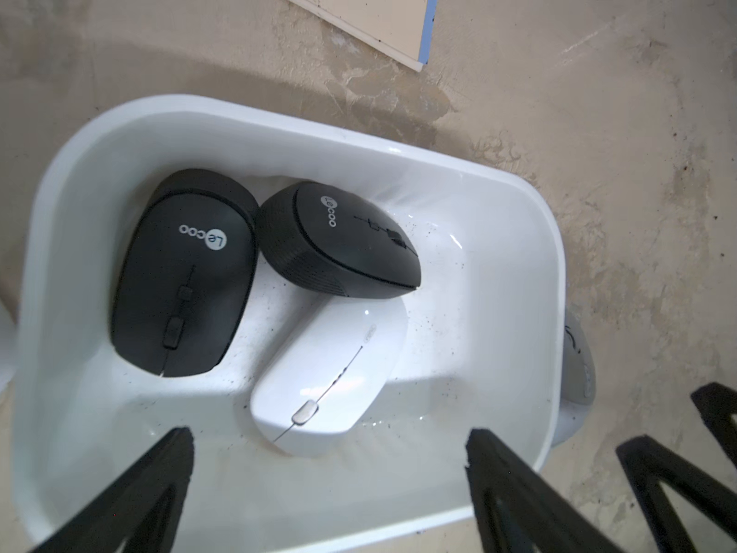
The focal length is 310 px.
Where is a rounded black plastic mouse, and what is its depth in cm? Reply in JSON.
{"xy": [330, 240], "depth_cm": 14.8}
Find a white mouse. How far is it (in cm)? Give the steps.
Location: (318, 386)
Endpoints: (290, 336), (373, 398)
Size in pixels = √((373 - 290)² + (398 - 336)²) = 104 px
Actual size ≈ 5.5 cm
Depth = focal length · actual size / size in pixels = 310 · 5.5 / 104 = 16.4 cm
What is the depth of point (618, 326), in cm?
29.6
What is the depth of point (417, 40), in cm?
20.7
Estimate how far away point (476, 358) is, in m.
0.225
